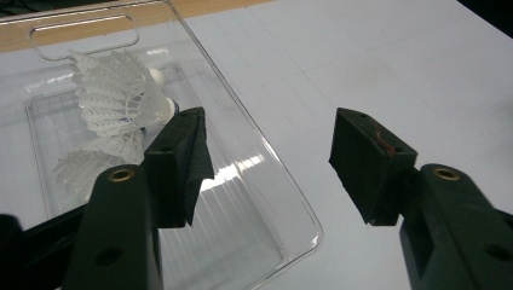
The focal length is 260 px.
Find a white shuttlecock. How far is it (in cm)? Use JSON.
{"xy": [124, 103], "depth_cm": 22.2}
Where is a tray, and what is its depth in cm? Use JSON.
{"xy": [255, 231], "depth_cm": 22.0}
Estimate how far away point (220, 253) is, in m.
0.207
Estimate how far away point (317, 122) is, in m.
0.292
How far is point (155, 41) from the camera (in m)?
0.325
